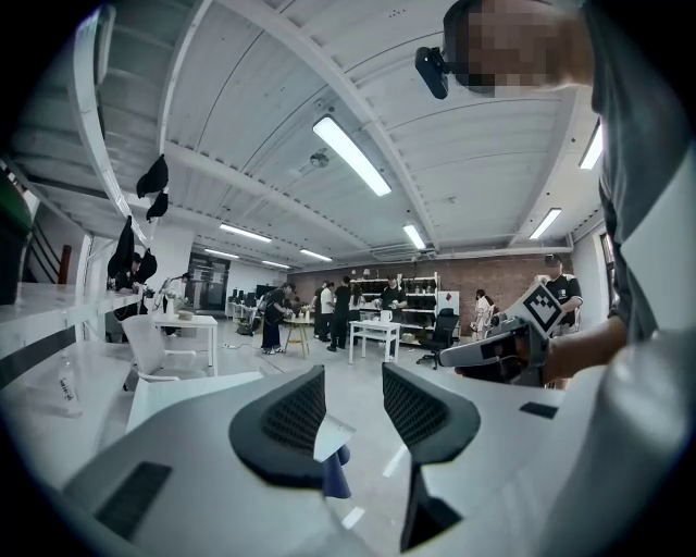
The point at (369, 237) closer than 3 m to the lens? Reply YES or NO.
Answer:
NO.
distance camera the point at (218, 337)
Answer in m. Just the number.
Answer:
3.206
